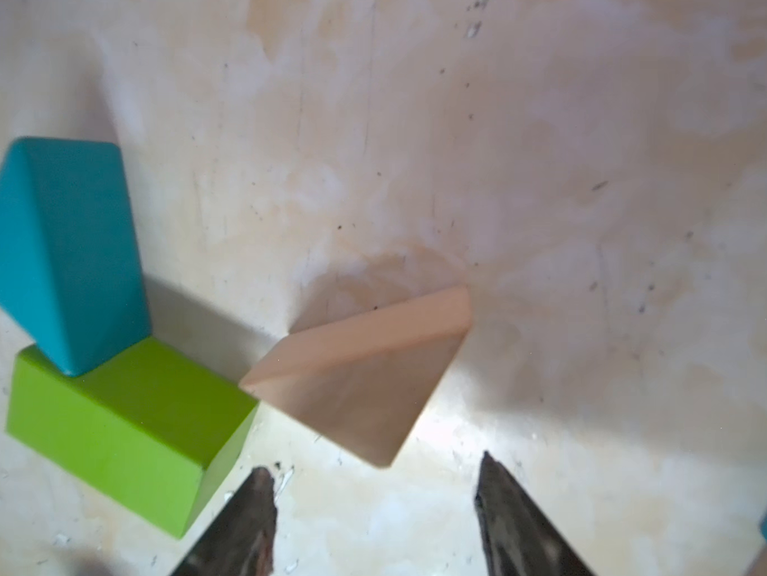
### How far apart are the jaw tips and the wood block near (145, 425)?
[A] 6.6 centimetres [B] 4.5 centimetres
[A] 6.6 centimetres

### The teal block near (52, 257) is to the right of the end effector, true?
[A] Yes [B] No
[B] No

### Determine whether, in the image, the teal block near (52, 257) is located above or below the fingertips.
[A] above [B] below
[A] above

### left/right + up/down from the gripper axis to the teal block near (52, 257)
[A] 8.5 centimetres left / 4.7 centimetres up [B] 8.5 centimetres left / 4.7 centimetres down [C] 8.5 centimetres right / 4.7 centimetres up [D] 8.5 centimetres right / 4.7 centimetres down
[A] 8.5 centimetres left / 4.7 centimetres up

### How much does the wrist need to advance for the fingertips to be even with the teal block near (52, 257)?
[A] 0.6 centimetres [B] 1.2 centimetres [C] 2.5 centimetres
[C] 2.5 centimetres

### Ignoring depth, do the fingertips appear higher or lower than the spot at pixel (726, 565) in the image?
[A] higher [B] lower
[A] higher

